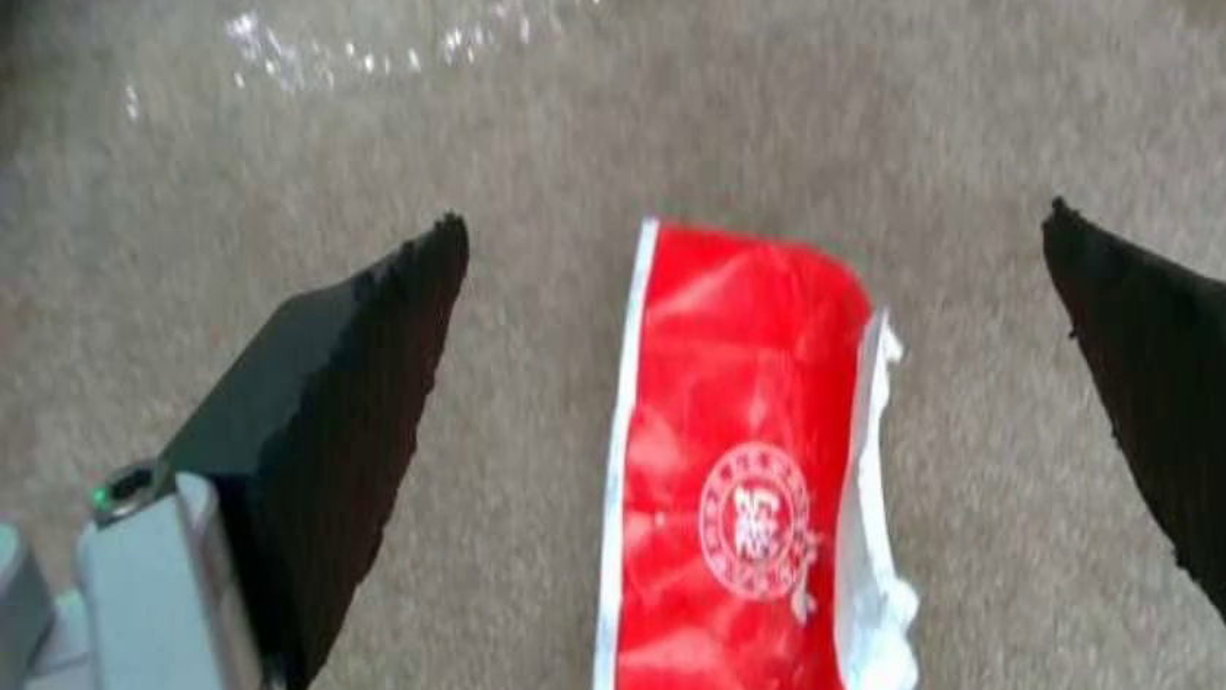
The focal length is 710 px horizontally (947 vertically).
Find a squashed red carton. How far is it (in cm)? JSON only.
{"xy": [740, 477], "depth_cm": 24.9}
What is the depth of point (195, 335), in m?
0.26
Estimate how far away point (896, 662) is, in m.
0.23
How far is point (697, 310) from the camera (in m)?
0.27
